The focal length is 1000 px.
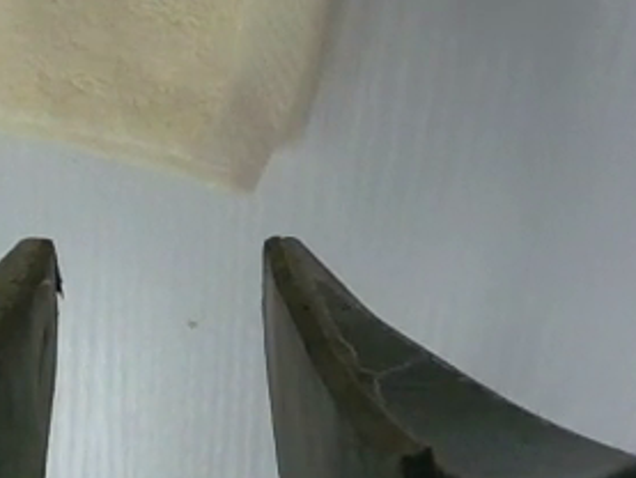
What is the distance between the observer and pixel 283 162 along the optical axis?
0.205 m

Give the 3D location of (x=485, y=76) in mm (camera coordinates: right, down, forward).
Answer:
(31, -30, 190)

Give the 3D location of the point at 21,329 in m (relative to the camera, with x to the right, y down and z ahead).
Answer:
(-0.033, 0.010, 0.108)

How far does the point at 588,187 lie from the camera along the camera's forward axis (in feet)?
0.658

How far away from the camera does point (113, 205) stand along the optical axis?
216mm

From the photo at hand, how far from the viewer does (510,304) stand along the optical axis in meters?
0.218

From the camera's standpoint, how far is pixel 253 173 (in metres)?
0.207

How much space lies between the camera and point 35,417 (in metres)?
0.122

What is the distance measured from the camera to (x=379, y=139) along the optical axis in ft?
0.655

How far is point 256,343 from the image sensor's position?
0.232 m

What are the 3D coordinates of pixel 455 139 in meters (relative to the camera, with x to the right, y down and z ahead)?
(0.026, -0.020, 0.198)

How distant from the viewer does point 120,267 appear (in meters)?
0.226

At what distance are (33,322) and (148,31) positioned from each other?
9.2 centimetres

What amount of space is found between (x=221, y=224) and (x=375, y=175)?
3.5cm
